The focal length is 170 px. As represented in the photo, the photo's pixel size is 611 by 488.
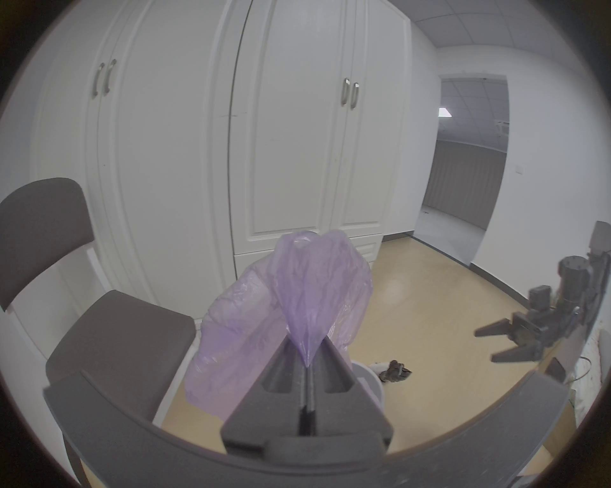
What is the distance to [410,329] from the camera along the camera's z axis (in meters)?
0.805

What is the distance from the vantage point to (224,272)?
567mm

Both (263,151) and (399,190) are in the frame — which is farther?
(399,190)

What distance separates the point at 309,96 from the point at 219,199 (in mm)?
436

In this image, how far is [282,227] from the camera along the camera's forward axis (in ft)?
1.967

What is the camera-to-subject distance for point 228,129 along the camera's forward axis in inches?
14.68

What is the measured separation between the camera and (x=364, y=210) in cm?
75.5

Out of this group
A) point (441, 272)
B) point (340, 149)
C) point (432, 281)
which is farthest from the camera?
point (441, 272)

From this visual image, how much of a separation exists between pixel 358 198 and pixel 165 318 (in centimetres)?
79.6

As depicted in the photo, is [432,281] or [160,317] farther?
[432,281]

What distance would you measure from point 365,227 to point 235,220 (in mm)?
614

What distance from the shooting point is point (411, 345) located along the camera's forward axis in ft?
2.331

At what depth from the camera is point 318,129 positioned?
48.3 centimetres

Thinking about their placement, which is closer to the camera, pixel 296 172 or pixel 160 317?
pixel 160 317

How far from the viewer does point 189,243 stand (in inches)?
18.23

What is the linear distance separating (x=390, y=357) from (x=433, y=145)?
241.9 cm

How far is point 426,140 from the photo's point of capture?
150.5 centimetres

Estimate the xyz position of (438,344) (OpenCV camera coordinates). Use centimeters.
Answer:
(77.5, 57.5, 69.2)

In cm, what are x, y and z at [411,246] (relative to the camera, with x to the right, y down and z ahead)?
(142.2, 1.6, 195.8)

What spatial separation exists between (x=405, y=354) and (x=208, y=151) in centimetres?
116.9

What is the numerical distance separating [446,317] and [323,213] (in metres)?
1.149

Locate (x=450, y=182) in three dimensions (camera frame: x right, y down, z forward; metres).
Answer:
(4.353, -1.893, 3.741)

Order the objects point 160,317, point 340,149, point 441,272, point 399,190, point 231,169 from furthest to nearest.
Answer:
point 399,190 > point 441,272 > point 340,149 > point 231,169 > point 160,317
